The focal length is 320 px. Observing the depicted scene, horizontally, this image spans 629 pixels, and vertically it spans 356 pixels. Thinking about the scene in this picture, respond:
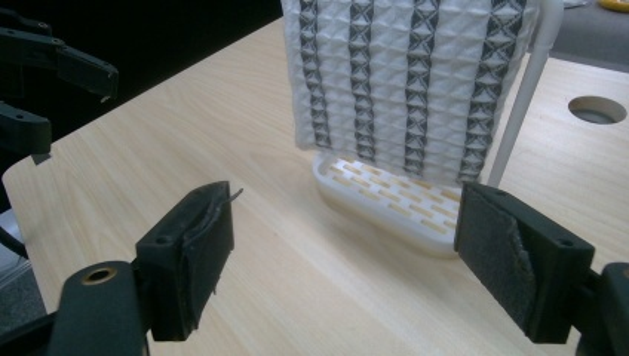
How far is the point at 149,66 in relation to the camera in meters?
1.10

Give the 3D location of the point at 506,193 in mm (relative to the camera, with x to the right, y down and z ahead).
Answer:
(53, 4, 88)

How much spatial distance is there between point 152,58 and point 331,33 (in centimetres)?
111.7

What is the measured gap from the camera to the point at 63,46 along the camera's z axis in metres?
0.23

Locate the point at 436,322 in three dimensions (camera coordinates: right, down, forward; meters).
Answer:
(0.087, 0.103, 0.228)

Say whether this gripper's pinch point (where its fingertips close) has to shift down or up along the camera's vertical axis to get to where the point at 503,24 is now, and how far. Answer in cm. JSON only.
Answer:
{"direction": "up", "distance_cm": 7.3}

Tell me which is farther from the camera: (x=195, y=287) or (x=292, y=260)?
(x=292, y=260)

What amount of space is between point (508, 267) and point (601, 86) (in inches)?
16.15

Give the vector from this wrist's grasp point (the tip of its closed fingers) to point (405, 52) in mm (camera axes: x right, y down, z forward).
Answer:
(39, -72, 56)

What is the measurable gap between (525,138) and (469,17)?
0.24 m

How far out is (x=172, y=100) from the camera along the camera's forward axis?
50.0 cm

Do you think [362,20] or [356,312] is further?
[356,312]

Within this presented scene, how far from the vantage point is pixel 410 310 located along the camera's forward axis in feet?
0.78

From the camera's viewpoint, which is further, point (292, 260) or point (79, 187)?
point (79, 187)

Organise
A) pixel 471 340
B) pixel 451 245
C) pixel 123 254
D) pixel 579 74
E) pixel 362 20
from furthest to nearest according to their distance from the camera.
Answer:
pixel 579 74, pixel 123 254, pixel 451 245, pixel 471 340, pixel 362 20

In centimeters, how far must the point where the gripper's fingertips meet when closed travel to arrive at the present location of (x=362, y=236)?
18.1

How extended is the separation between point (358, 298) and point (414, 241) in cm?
6.5

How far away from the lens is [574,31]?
148.9cm

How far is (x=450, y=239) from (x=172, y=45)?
1200 millimetres

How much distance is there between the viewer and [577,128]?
324 mm

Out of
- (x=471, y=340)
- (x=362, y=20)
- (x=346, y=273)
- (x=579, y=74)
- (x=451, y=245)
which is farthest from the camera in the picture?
(x=579, y=74)

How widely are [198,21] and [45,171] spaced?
942 millimetres

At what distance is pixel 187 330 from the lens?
0.07 meters

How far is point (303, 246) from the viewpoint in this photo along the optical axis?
288 millimetres

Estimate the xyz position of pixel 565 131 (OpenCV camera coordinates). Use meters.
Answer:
(0.255, -0.047, 0.324)

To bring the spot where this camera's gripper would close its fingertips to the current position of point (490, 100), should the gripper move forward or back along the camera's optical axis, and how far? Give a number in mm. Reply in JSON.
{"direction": "forward", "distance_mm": 50}

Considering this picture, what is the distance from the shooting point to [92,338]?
0.156ft
